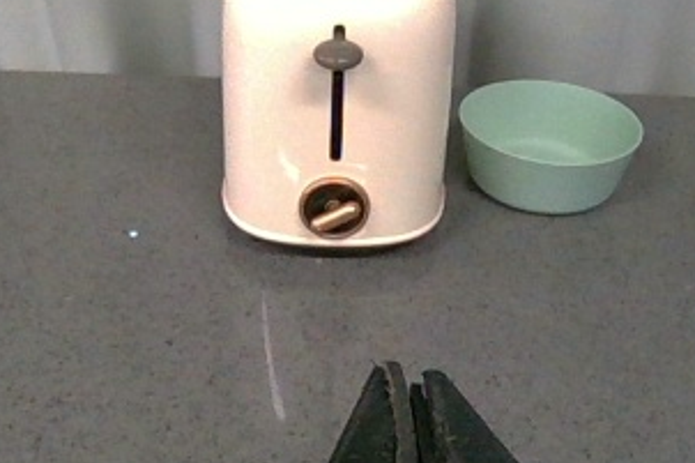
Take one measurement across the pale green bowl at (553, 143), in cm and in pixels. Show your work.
Real size: about 10.6 cm
Opposite edges: (463, 140), (634, 155)
Apparent size = sqrt((634 - 463)^2 + (155 - 140)^2) = 172 px
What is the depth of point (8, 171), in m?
0.635
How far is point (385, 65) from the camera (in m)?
0.470
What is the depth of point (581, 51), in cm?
73.1
